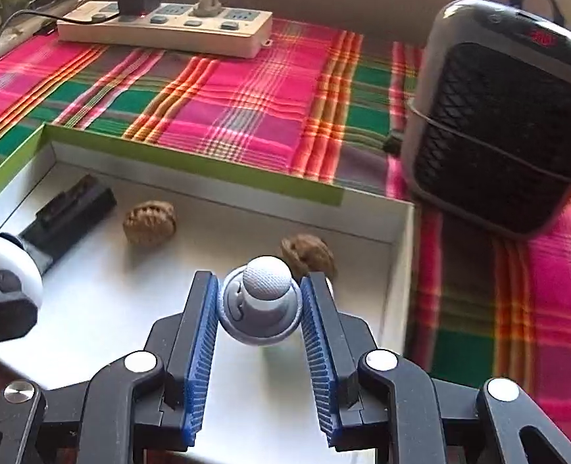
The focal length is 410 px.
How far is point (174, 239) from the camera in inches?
8.86

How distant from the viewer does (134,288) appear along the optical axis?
0.20 meters

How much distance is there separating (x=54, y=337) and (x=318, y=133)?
227 mm

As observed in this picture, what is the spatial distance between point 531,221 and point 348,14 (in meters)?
0.39

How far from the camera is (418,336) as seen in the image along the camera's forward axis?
19.9 cm

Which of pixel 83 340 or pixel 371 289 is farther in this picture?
pixel 371 289

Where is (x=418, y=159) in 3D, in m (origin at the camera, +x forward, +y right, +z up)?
(0.233, 0.081, 0.042)

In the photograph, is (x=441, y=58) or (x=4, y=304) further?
(x=441, y=58)

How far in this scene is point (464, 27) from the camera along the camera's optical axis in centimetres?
17.4

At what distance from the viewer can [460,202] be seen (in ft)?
0.77

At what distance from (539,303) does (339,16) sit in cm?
43.0

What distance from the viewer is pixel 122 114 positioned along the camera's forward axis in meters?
0.30

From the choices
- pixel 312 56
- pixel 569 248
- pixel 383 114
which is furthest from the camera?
pixel 312 56

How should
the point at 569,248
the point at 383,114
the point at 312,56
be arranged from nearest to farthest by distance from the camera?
the point at 569,248 → the point at 383,114 → the point at 312,56

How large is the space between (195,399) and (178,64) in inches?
13.89

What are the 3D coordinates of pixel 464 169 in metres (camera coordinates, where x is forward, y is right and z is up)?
(0.219, 0.105, 0.034)

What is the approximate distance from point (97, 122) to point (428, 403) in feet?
1.01

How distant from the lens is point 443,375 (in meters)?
0.19

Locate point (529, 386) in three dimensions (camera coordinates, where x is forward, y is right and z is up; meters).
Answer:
(0.180, 0.132, -0.087)

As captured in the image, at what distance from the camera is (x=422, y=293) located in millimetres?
216

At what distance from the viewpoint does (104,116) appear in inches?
11.70

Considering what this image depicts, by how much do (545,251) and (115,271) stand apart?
276mm

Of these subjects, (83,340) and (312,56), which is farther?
(312,56)
